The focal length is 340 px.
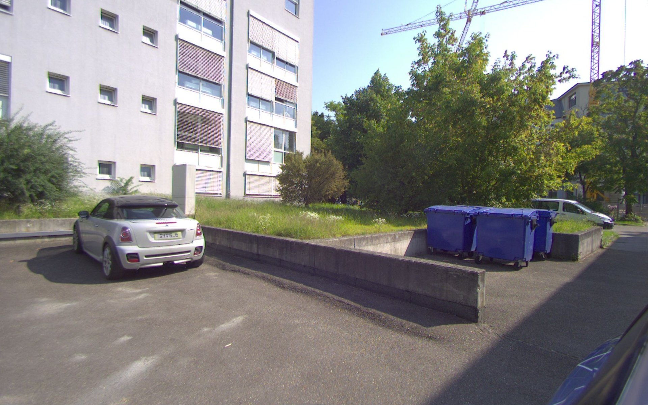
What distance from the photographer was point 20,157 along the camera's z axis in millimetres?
8274

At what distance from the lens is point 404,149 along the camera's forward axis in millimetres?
13289

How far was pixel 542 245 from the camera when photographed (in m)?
8.81

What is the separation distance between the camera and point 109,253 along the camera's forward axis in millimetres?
5826

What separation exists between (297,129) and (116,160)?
38.7 ft

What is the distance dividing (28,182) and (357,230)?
834 centimetres

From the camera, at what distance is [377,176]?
1391cm

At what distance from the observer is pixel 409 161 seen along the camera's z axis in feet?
41.6

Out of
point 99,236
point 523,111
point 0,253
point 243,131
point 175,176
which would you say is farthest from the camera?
point 243,131

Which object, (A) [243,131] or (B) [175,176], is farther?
(A) [243,131]

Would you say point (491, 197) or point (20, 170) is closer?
point (20, 170)

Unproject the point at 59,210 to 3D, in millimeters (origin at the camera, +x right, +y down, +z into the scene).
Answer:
(-6798, 302, 8759)

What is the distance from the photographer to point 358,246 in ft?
23.4

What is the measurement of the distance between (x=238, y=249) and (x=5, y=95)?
11.1 m

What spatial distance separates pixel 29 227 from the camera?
8089 millimetres

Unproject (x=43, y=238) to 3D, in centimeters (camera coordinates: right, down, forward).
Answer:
(-684, 95, 830)

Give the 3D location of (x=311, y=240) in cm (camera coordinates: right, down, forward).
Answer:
(-16, 73, 613)

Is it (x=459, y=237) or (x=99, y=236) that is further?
(x=459, y=237)

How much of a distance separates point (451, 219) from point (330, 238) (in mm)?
3884

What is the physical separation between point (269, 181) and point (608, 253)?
16644 mm

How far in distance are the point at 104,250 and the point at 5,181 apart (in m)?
4.44

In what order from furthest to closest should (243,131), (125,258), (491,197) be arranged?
(243,131)
(491,197)
(125,258)

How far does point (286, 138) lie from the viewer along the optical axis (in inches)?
1035
